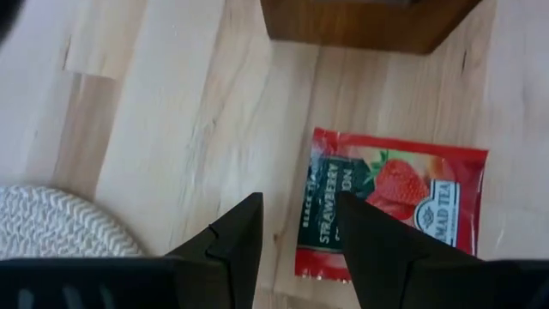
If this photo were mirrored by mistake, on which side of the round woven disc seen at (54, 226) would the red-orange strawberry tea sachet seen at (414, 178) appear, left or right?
Left.
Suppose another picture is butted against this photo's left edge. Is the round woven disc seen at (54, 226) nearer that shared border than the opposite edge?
Yes.
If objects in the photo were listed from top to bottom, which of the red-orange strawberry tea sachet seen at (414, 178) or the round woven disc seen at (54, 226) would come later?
The round woven disc.
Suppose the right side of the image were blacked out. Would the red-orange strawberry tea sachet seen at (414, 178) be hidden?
Yes.
